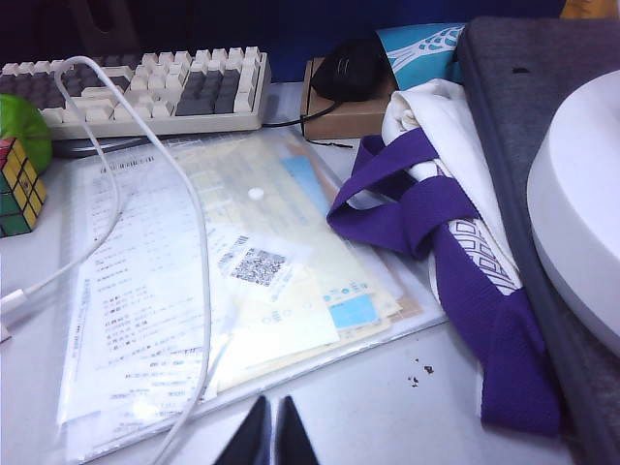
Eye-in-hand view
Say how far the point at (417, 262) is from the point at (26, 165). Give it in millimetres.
328mm
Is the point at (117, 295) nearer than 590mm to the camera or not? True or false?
True
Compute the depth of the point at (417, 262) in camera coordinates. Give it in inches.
12in
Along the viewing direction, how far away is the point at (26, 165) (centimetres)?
37cm
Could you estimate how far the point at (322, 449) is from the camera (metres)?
0.21m
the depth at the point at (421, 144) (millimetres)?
305mm
